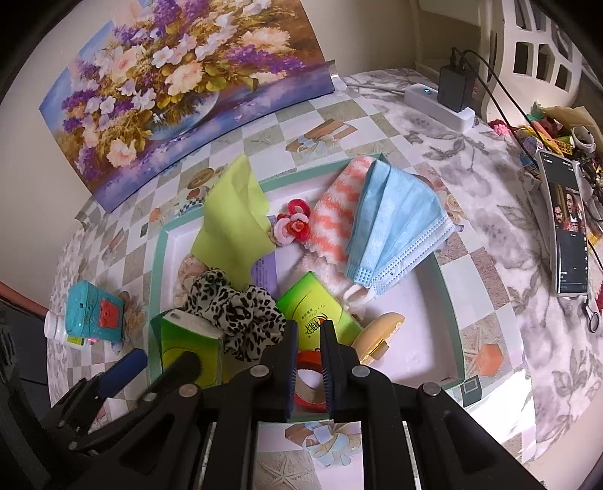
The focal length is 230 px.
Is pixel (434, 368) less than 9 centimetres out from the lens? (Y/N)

N

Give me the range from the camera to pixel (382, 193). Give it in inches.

5.9 inches

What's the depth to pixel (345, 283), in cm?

18.6 centimetres

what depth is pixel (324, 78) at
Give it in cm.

31.9 centimetres

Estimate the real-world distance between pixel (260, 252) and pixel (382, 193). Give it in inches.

4.4 inches

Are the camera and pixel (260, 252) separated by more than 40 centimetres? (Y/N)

N

